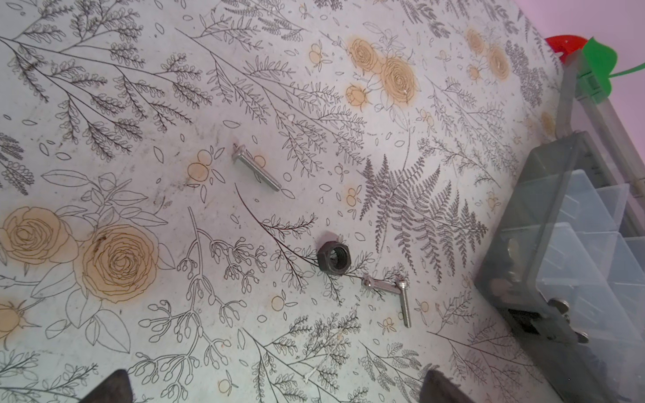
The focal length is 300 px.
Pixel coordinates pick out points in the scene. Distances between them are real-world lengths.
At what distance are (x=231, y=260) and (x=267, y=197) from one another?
1.82 inches

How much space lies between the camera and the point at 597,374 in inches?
11.11

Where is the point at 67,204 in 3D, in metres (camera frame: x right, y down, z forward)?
(-0.133, 0.001, 0.136)

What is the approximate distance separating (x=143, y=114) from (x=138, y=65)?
0.029m

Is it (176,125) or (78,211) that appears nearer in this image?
(78,211)

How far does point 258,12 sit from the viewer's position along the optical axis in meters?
0.218

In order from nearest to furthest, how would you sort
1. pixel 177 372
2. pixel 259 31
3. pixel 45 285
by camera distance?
pixel 45 285
pixel 177 372
pixel 259 31

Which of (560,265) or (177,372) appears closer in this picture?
(177,372)

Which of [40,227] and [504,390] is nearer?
[40,227]

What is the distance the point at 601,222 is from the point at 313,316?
0.280 m

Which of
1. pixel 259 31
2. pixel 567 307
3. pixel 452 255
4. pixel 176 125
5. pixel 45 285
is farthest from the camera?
pixel 567 307

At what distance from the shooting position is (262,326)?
18.0 centimetres

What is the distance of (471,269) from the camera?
294mm

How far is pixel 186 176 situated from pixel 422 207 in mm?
199

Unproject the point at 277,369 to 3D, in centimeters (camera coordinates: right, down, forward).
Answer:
(-2.9, 10.0, 18.1)

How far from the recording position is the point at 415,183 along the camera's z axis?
27.5 centimetres

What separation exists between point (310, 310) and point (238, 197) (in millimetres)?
86

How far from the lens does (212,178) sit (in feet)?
0.587

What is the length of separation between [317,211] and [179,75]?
12.4 cm

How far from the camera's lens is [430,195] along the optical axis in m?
0.282

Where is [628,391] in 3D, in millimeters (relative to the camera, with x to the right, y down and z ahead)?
(283, 168, 316)

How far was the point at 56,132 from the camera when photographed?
138 mm

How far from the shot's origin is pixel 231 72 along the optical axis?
19.8 cm
